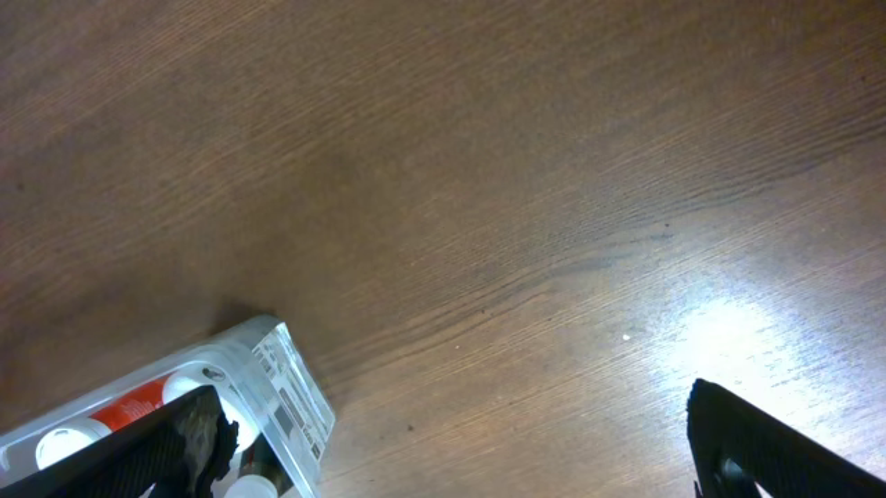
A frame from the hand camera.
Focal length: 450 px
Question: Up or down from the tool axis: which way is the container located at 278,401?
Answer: down

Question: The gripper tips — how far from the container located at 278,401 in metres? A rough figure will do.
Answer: 0.23 m

